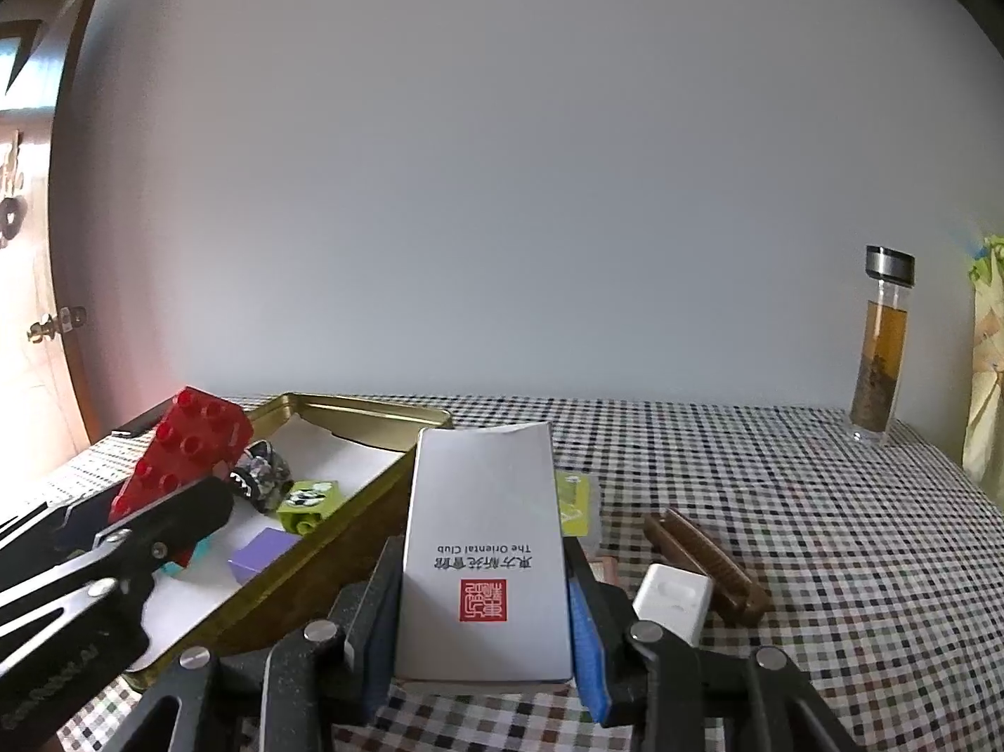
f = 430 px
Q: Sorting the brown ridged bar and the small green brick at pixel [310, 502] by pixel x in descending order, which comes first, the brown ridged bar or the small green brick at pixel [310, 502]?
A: the brown ridged bar
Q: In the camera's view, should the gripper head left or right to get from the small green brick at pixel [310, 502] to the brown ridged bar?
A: right
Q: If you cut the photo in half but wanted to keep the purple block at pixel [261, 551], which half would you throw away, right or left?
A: right
